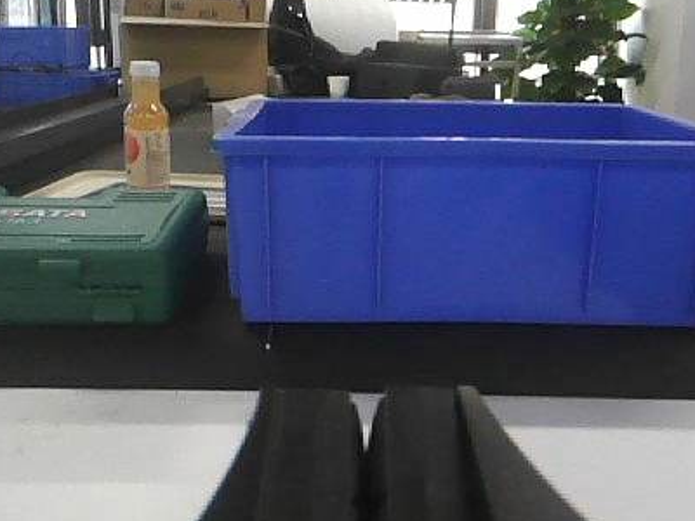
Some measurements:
How far does pixel 449,431 lie from the point of view of this shot, in centimetres? No need to be exact.
Answer:
I'd estimate 11 cm.
From where this photo was taken, how far away is pixel 539,200, in centimetres? No need to be exact.
Answer:
It's about 74 cm away.
How far away from the viewer does pixel 588,414 sit, in centimetres? No need to be exact.
Answer:
70 cm or so.
quick q: pixel 112,289 farther from cam than pixel 235,40? Reply YES or NO.
Answer:
NO
So how far away from us is pixel 348,278 in this picture, in centimetres? No need to be exact.
Answer:
I'd say 76 cm.
Tell me the distance between the camera and pixel 228,431. I need it in centimetres. No need to be exact.
Answer:
Estimated at 67 cm.
